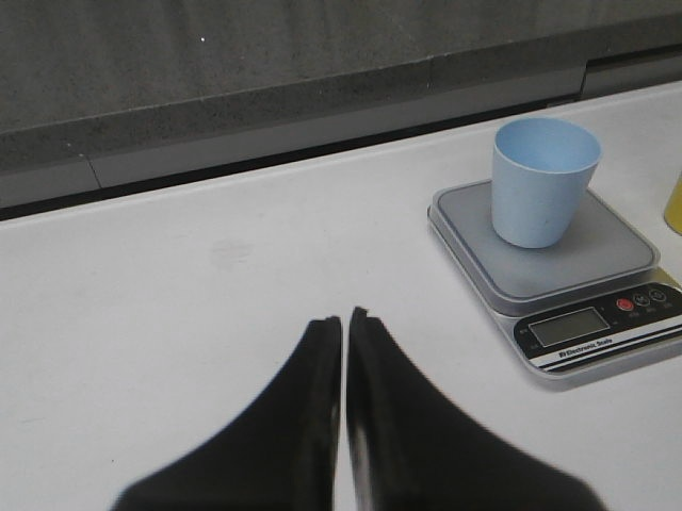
The gripper's maximum opening is 0.2 meters. Is the cup narrow enough to go between the fingers?
Yes

In this wrist photo, which way must the scale at [588, 302] be shifted sideways to sit at the horizontal centre?
Left

If the robot picked up the cup, which way would it have to carry it in the image to reach the scale at [588, 302], down or up?
Down

